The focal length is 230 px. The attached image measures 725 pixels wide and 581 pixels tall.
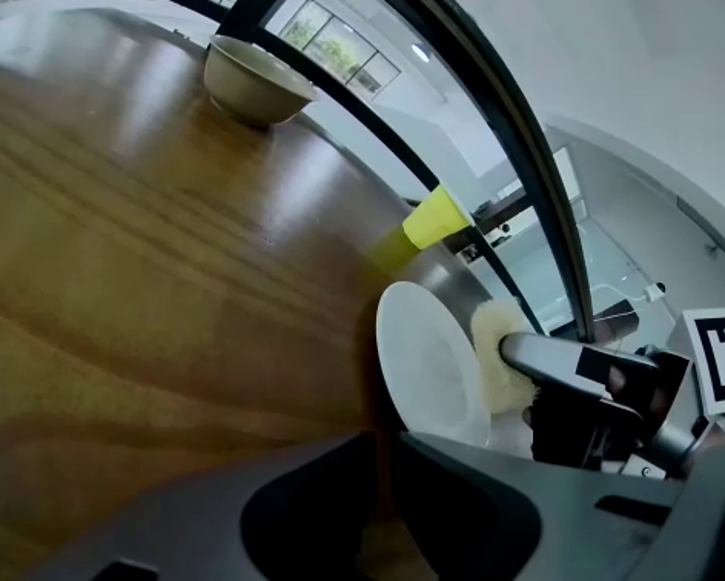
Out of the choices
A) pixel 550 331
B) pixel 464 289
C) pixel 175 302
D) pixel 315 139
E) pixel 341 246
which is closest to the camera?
pixel 175 302

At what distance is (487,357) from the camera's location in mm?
156

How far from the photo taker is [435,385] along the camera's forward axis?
166mm

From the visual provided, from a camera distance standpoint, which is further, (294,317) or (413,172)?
(413,172)

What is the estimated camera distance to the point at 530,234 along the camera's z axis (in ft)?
11.514

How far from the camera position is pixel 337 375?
0.375 feet

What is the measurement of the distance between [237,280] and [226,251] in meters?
0.017

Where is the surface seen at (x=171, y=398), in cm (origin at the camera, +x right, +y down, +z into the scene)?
(-6.5, 3.4, 6.2)

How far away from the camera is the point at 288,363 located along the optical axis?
0.328ft

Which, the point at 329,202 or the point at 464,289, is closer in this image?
the point at 329,202

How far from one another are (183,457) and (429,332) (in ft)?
0.614

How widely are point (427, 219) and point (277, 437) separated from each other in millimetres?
277

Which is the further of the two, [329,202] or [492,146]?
[492,146]

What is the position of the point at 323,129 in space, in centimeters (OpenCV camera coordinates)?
(-6.0, -23.7, 31.5)

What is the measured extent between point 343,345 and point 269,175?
0.137m

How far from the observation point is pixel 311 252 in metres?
0.153

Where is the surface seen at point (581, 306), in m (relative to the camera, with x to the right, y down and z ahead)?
(0.860, 0.037, 0.695)

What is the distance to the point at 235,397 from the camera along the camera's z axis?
77mm

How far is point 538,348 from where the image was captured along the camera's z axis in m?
0.126

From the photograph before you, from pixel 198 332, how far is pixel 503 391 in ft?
0.601

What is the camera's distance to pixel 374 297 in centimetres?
17.6

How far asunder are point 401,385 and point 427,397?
0.032m

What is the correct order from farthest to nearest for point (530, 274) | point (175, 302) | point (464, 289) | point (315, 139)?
point (530, 274)
point (464, 289)
point (315, 139)
point (175, 302)
